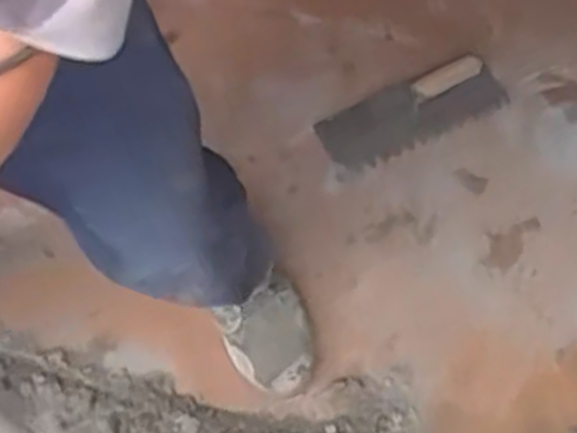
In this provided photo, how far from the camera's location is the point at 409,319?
41.62 inches

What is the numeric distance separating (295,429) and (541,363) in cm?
30.3

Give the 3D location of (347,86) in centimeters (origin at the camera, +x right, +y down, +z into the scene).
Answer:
(9.0, -19.1, 123.3)

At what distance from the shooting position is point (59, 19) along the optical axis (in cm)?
35.6

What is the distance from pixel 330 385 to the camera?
1034mm

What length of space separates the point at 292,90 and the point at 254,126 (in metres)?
0.078

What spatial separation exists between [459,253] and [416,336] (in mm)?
138

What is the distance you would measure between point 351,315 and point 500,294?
0.191 metres

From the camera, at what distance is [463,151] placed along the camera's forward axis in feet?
3.852

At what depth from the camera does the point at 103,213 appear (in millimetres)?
646

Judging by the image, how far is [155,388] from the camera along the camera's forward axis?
3.477 ft

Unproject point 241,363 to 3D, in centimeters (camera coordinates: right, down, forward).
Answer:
(-4.8, 16.8, 104.2)

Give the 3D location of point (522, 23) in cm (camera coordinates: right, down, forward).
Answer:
(35.9, -29.4, 124.2)

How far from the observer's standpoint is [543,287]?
106.7cm

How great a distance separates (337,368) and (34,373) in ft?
1.210

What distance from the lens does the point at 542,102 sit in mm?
1180

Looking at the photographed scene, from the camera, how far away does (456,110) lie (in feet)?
3.921

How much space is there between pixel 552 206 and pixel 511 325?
0.585 feet
